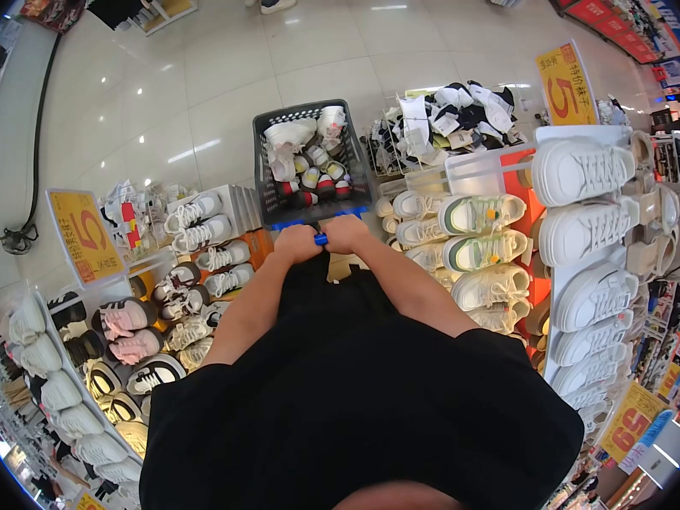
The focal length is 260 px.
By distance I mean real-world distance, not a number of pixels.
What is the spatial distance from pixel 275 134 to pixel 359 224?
0.580 m

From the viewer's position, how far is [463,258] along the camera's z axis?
1.913 ft

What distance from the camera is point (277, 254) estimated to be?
1.841 ft

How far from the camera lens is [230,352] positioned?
0.984ft

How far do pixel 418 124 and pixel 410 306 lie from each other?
22.84 inches

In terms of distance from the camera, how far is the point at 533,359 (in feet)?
2.062

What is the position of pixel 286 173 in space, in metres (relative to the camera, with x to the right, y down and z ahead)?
(-0.224, -0.340, 1.047)

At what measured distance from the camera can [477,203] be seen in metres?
0.551

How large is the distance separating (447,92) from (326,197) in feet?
2.269

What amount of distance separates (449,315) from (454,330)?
2.6 cm

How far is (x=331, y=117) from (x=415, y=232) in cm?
53.0

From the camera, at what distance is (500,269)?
2.002 ft

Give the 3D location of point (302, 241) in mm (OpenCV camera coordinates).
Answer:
(-88, -31, 619)

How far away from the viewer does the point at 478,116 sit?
0.778m

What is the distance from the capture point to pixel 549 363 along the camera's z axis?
35.4cm

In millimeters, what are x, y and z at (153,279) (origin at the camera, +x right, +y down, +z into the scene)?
(-731, 109, 839)

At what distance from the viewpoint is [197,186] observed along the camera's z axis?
51.37 inches
